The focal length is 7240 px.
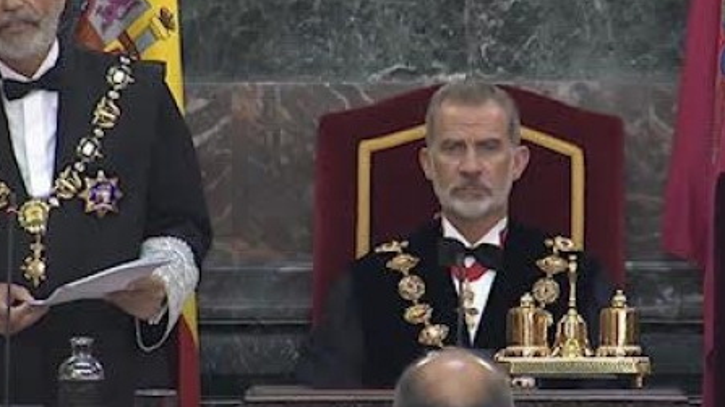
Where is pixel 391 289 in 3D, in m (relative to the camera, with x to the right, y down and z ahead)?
(0.07, 0.21, 17.69)

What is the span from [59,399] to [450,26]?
4080mm

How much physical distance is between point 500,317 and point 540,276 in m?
0.15

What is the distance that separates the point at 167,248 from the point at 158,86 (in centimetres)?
68

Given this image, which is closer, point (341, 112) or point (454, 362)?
point (454, 362)

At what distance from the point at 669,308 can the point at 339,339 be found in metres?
2.41

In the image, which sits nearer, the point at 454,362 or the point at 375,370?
the point at 454,362

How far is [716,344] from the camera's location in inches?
719

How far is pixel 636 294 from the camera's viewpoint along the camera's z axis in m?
19.9

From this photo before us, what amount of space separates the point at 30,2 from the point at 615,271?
2029mm

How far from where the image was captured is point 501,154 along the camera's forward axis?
17.2 m

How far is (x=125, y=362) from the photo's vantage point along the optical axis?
16.9 meters

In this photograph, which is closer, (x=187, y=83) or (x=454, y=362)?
(x=454, y=362)

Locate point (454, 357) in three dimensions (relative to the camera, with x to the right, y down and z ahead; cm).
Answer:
(16, 27, 1276)

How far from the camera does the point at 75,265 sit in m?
17.0

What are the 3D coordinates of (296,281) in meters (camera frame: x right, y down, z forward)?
(-0.18, 0.21, 19.82)

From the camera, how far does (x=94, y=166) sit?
17115mm

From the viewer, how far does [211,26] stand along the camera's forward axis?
65.7 feet

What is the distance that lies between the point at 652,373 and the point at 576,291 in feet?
6.66

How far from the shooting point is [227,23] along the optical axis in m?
20.0

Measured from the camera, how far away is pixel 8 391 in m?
16.3
